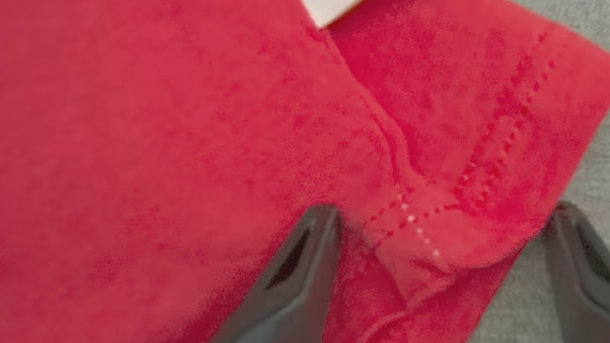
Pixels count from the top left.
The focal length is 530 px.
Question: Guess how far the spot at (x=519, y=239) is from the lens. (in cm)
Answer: approximately 8.9 cm

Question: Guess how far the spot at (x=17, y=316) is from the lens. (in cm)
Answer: approximately 9.9 cm

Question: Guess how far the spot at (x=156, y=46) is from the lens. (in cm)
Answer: approximately 11.5 cm

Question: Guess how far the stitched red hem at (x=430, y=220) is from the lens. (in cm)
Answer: approximately 9.2 cm

